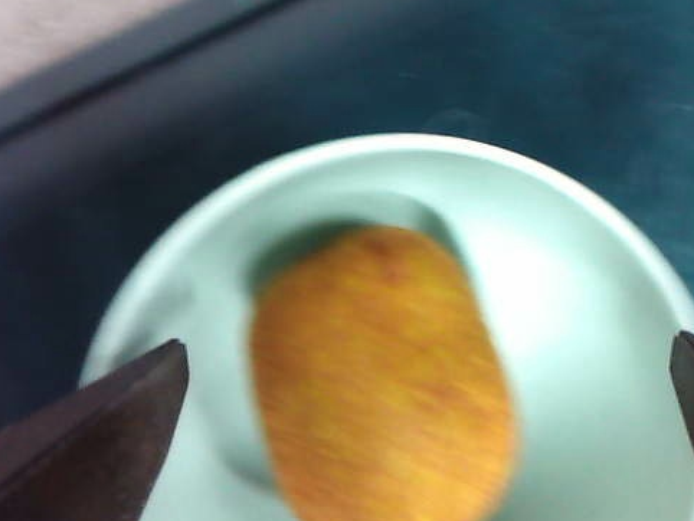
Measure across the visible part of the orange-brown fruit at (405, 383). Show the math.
Physical span: about 5.3 cm
Opposite edges: (260, 418), (500, 361)
Apparent span = sqrt((500 - 260)^2 + (418 - 361)^2) = 247 px
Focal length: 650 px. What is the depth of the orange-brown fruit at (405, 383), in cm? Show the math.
Distance = focal length * physical span / apparent span = 650 * 5.3 / 247 = 13.9 cm
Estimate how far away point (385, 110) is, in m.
0.182
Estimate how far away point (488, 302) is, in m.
0.172
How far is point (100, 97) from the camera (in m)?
0.175
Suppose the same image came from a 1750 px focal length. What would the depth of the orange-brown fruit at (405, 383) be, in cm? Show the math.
Distance = focal length * physical span / apparent span = 1750 * 5.3 / 247 = 37.6 cm
